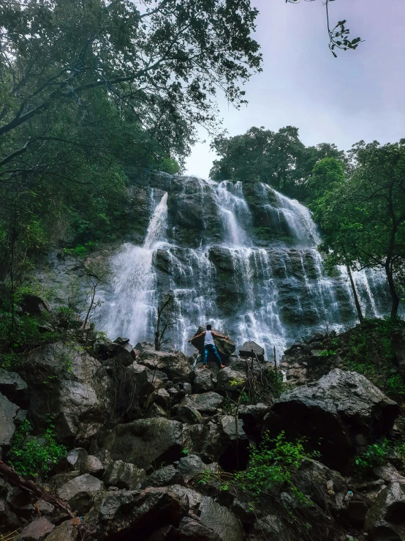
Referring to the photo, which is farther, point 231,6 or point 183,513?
point 231,6

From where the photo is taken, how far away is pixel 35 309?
24.4 feet

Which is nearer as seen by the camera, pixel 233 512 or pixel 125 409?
pixel 233 512

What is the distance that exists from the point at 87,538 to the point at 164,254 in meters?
17.0

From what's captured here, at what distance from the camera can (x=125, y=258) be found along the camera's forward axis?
19.6 meters

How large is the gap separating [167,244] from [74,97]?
1429 cm

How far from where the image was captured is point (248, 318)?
1684 cm

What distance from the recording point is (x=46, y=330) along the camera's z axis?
605 centimetres

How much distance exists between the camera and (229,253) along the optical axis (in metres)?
19.5

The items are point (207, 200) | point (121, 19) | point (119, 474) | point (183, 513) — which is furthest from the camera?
point (207, 200)

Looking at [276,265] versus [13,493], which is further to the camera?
[276,265]

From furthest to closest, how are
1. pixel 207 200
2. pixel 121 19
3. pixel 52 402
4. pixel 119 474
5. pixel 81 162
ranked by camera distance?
pixel 207 200 > pixel 81 162 > pixel 121 19 > pixel 52 402 > pixel 119 474

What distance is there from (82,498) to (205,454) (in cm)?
180

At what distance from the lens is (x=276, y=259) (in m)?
19.3

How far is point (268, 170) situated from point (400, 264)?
83.7 ft

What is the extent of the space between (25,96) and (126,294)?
36.1 ft

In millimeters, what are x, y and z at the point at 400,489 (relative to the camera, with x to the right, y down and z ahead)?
(2201, 2433, 3289)

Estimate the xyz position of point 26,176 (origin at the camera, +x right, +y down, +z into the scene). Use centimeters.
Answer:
(-506, -272, 851)

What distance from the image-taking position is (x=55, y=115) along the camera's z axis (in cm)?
834

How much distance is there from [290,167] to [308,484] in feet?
115

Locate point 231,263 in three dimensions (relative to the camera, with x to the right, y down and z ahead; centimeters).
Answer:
(186, -42, 1903)

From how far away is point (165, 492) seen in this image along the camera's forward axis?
103 inches

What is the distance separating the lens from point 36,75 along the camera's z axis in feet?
24.5
